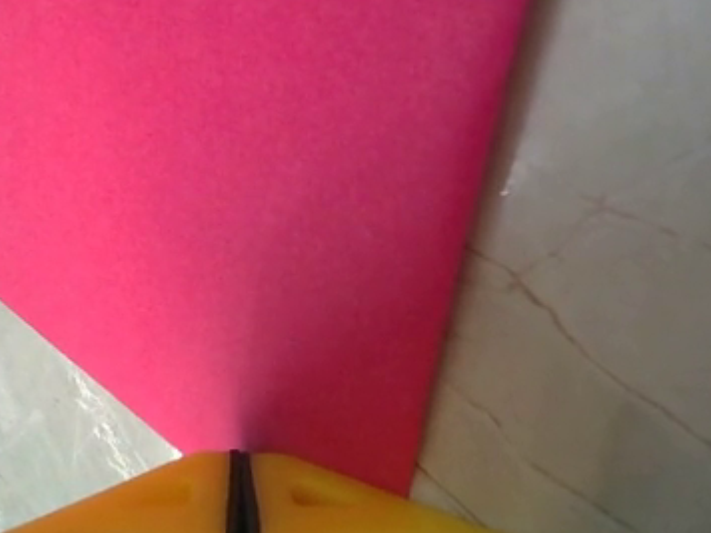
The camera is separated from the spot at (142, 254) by 91 mm.
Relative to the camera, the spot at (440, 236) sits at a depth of 64 mm.
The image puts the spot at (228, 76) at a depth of 71 mm.
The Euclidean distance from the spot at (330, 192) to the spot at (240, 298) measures 20 mm.
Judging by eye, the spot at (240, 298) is 83 mm from the camera.
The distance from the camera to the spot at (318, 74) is 64 mm.
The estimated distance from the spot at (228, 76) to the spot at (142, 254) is 30 mm.
